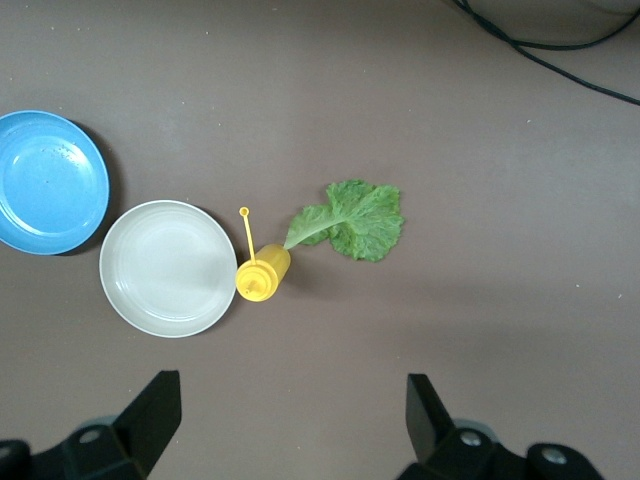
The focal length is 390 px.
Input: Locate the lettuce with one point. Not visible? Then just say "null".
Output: x=355, y=220
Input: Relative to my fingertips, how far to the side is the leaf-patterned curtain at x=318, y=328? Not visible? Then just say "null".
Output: null
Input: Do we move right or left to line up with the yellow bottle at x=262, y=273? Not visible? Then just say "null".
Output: Left.
